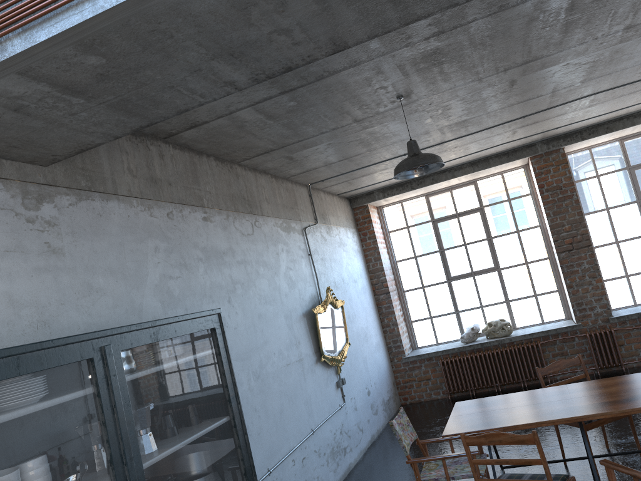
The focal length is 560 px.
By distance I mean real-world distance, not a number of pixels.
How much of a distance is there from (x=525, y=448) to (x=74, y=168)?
555 cm

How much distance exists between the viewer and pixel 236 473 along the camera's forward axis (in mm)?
3686

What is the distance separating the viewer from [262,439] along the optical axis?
17.1ft

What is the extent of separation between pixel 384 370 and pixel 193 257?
5632 mm

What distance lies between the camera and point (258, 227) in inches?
250

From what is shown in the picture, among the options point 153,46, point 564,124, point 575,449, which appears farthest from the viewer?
point 564,124

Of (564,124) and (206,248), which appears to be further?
(564,124)

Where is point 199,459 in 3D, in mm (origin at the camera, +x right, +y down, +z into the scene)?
(-733, 1323, 3357)

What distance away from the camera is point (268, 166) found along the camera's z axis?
6.76 metres

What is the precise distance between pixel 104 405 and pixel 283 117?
125 inches

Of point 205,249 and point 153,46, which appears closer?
point 153,46

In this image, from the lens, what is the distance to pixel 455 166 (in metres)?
9.74

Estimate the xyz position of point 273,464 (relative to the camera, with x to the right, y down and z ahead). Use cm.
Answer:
(-45, 214, 530)

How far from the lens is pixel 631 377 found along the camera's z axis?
4861mm

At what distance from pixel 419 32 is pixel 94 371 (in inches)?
122

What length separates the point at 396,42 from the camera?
13.5 feet

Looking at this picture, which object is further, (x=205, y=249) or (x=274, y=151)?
(x=274, y=151)

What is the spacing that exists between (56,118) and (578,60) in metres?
4.88

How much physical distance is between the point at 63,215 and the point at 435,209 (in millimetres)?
8090

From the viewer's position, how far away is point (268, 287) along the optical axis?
20.3ft

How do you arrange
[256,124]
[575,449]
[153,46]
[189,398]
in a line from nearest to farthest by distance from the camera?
[153,46] < [189,398] < [256,124] < [575,449]

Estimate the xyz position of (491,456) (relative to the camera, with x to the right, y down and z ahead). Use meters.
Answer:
(1.44, 1.82, 4.68)

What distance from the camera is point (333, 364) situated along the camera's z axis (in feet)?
23.8
